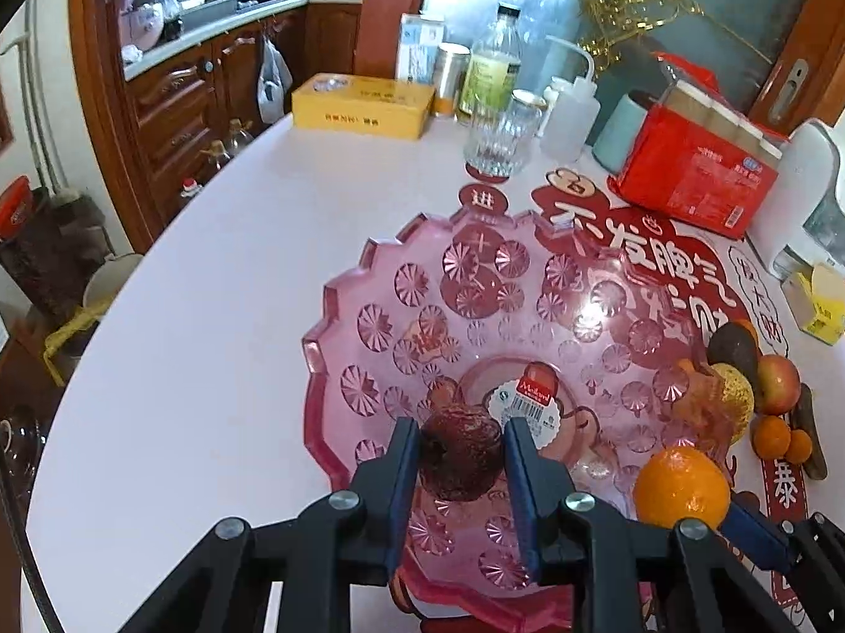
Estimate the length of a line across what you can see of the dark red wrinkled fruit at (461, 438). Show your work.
Physical size ≈ 3.3 cm
Edge pixels: (461, 404), (461, 501)
Size in pixels = 501 − 404 = 97 px
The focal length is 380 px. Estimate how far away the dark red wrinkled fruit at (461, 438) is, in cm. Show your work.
Distance from the camera = focal length × physical size ÷ size in pixels = 380 × 3.3 ÷ 97 = 12.9 cm
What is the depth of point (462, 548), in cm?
16.6
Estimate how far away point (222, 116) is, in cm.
111.7
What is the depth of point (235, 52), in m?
0.998
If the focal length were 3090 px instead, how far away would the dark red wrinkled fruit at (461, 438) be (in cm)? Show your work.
Distance from the camera = focal length × physical size ÷ size in pixels = 3090 × 3.3 ÷ 97 = 105.1 cm
